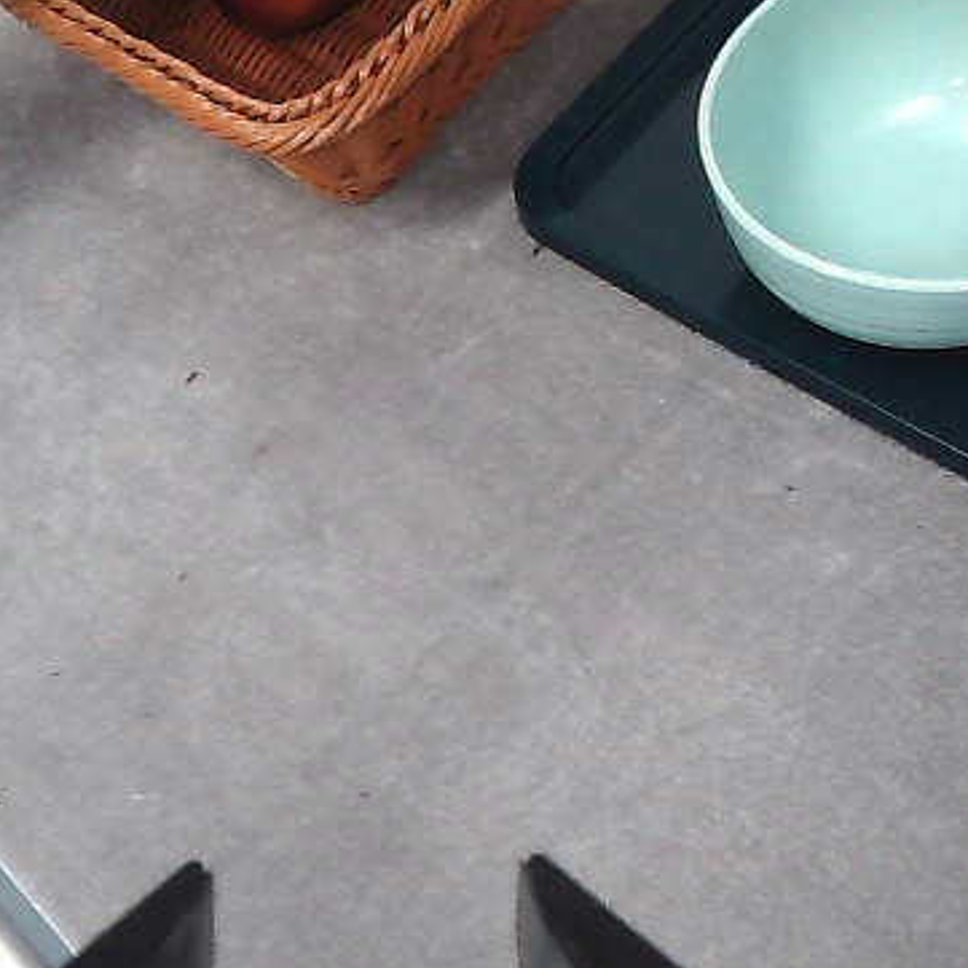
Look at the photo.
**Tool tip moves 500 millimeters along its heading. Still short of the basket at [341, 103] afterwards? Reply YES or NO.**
NO.

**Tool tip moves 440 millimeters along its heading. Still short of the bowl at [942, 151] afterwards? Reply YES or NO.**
NO.

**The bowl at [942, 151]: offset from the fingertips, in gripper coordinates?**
Right by 17.2 centimeters / up by 6.9 centimeters / forward by 27.9 centimeters.

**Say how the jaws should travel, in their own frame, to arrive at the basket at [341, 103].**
Left by 0.5 centimeters / up by 8.2 centimeters / forward by 28.1 centimeters.

